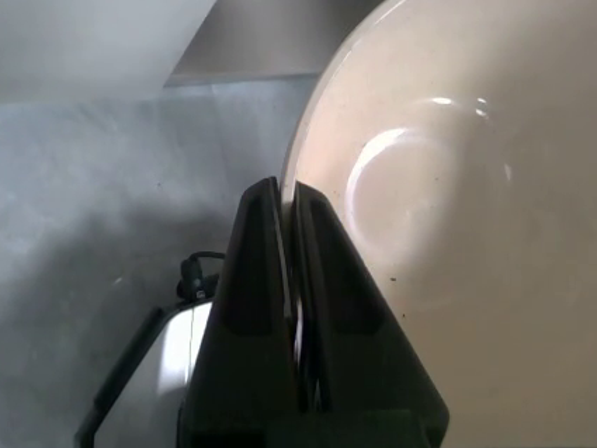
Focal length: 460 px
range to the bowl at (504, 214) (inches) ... 7.1
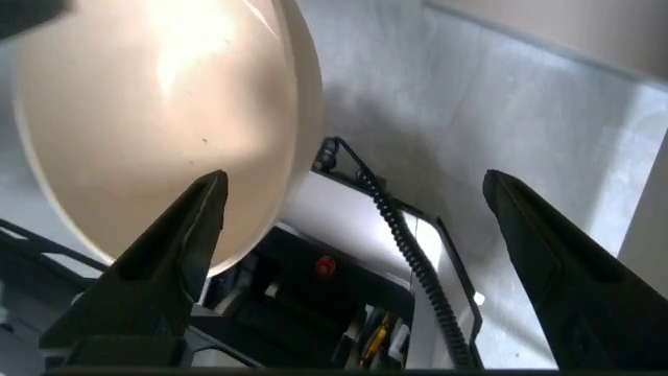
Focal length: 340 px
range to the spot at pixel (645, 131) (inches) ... 21.7
